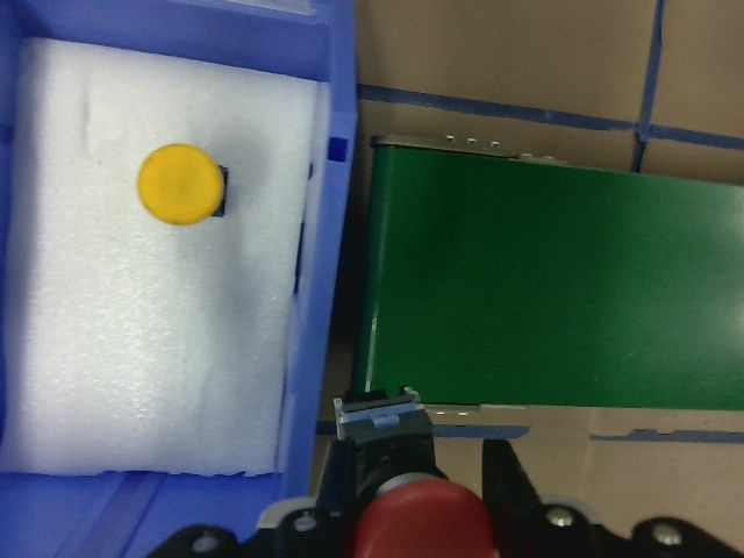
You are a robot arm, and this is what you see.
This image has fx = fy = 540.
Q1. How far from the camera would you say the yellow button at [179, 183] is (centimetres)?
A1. 25.5 centimetres

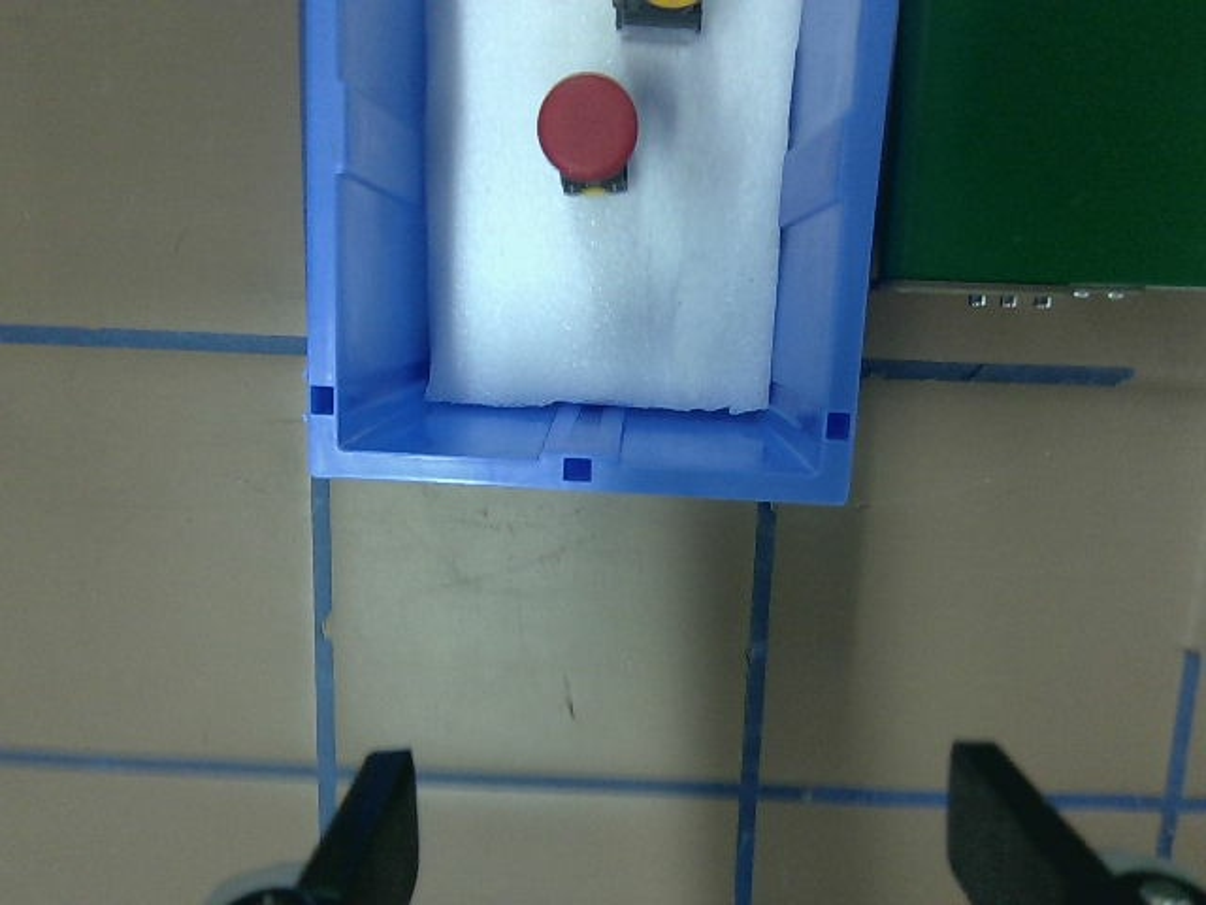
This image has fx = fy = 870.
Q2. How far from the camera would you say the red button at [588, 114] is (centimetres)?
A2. 32.8 centimetres

